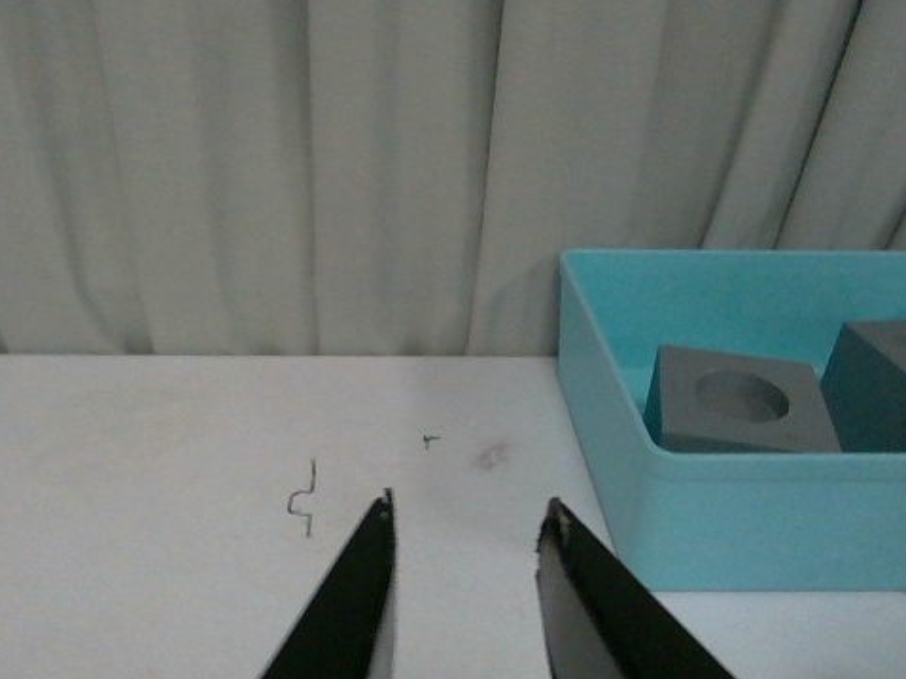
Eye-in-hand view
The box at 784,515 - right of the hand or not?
Yes
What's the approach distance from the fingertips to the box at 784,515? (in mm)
About 203 mm along the axis.
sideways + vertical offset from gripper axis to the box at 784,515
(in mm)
Move 190 mm right and 190 mm down.
